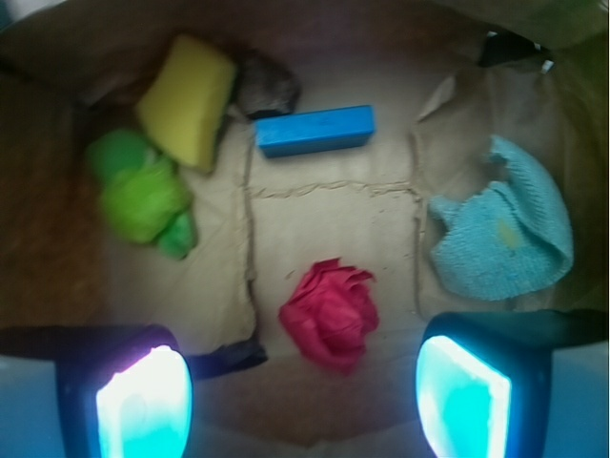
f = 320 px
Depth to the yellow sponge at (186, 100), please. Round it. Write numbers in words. fifteen centimetres
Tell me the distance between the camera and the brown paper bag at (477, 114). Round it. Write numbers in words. seventeen centimetres
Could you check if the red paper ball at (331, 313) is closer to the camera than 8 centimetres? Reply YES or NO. NO
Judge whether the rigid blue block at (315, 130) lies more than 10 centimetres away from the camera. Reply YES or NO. YES
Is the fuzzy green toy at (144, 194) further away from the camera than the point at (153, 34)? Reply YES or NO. YES
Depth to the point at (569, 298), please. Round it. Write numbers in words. fifteen centimetres
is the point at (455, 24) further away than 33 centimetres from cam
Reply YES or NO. NO
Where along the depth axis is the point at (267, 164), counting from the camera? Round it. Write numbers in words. nineteen centimetres
